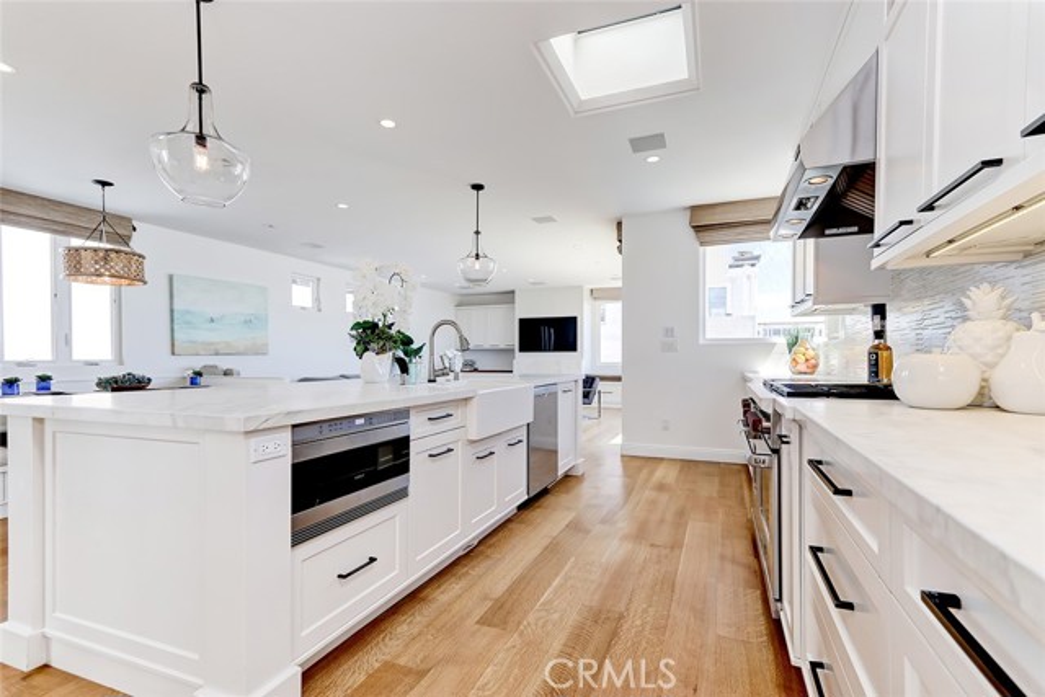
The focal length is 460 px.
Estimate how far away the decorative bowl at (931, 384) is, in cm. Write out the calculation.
Edge pixels: (892, 381), (982, 381)
Actual size ≈ 24.3 cm
Size in the image = 982 - 892 = 90 px
Depth = focal length · actual size / size in the image = 460 · 24.3 / 90 = 124.2 cm
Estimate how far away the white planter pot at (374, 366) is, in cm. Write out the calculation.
Edge pixels: (360, 363), (393, 363)
Actual size ≈ 18.0 cm
Size in the image = 393 - 360 = 33 px
Depth = focal length · actual size / size in the image = 460 · 18.0 / 33 = 250.9 cm
